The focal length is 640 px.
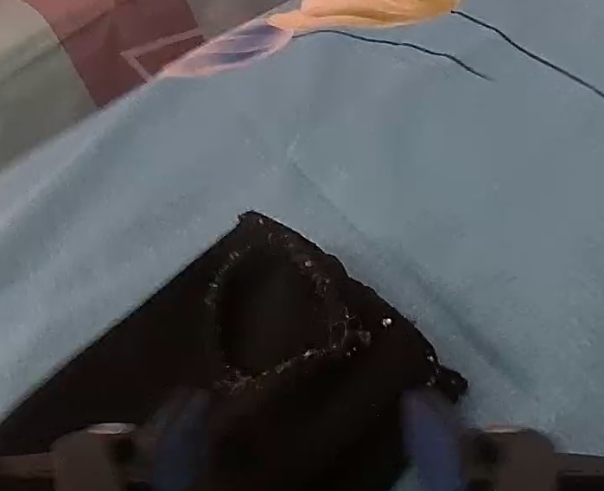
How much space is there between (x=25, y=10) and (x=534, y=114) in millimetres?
727

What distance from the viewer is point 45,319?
0.832 feet

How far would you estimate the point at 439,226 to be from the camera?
0.227 metres

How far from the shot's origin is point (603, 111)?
0.801 ft

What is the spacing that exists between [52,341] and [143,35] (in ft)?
1.947

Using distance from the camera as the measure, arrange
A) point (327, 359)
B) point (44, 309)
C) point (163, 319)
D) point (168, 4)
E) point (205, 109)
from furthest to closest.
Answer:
point (168, 4), point (205, 109), point (44, 309), point (163, 319), point (327, 359)

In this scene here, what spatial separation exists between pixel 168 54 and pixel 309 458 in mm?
705

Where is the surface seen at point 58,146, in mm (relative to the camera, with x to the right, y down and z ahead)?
(-137, -55, 345)

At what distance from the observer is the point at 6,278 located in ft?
0.917

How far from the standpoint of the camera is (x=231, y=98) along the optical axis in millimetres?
330

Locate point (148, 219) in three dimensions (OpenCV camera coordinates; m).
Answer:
(-0.067, -0.011, 0.279)

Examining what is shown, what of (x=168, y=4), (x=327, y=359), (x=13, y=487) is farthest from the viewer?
(x=168, y=4)

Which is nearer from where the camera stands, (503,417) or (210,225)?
(503,417)

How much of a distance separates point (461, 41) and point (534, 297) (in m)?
0.167

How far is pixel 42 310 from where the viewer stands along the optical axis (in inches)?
10.13

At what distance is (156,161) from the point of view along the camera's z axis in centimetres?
31.0

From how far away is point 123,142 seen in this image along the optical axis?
13.01 inches

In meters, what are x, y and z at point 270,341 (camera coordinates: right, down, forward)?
(-0.009, 0.027, 0.184)

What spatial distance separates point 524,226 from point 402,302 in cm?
5.1

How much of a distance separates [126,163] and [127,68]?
490 millimetres

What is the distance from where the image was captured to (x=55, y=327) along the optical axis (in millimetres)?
248

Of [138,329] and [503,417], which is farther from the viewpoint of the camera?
[138,329]

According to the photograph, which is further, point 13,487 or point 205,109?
point 205,109
